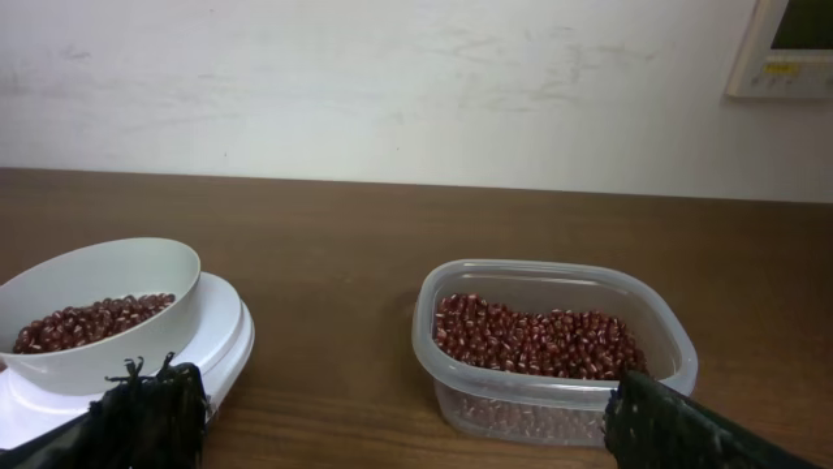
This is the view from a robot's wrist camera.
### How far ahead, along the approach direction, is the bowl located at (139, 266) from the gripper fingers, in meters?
~0.206 m.

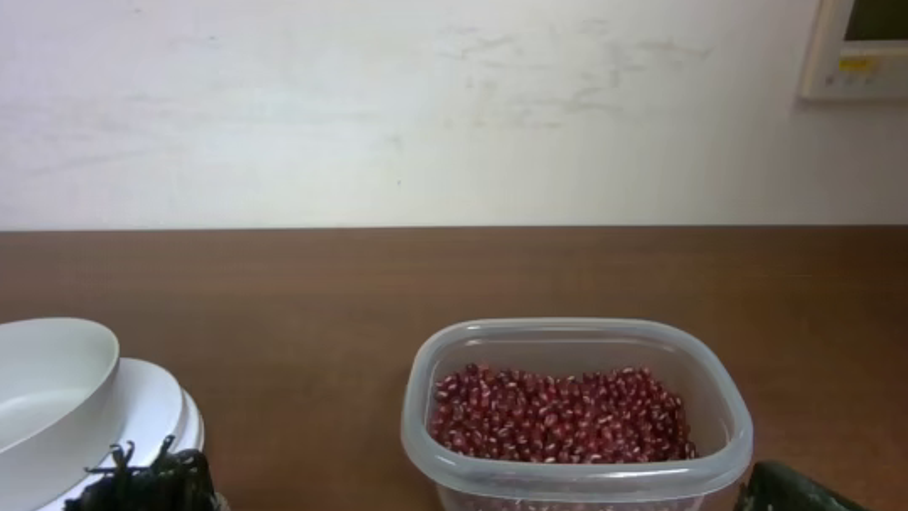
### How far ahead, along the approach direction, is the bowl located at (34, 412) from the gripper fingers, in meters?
~0.171 m.

